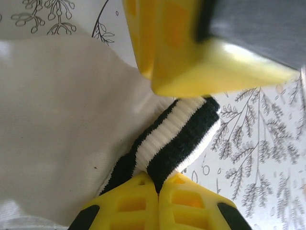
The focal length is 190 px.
Query: How far does the black-and-white striped cuff at x=184, y=129 lie from the point of view of this shot, in mm?
Result: 82 mm.
Query: Estimate how far from the lens point x=121, y=150 is. (in mm)
Result: 103 mm.
Query: Please give distance of point x=56, y=157 from the black-and-white striped cuff at x=184, y=129. (in mm)
Result: 67 mm.
Query: Tell me how far it is between point x=162, y=142 and point x=11, y=137. (in mm)
Result: 73 mm.
Query: the depth at point x=240, y=193, in mm?
Result: 140 mm.
